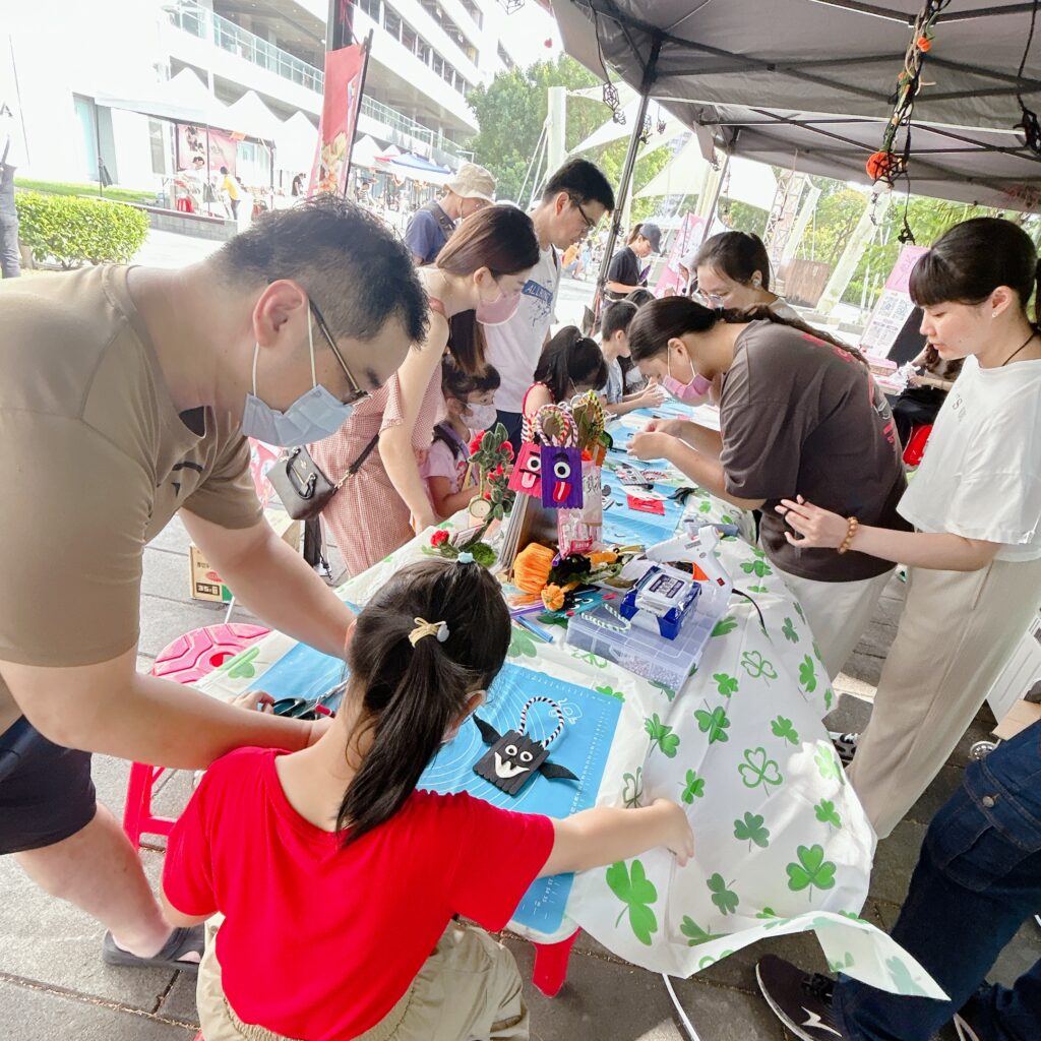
Not the length, the width: how wide is the white face mask at (298,415)? A rough figure will do. Answer: About 17 cm.
Along its longest axis, how long is the black crossbody bag? A rough figure will do. Answer: About 20 cm.
How far from the camera would you say the white face mask at (298,415) is? A rough figure will do. Answer: About 91 cm.
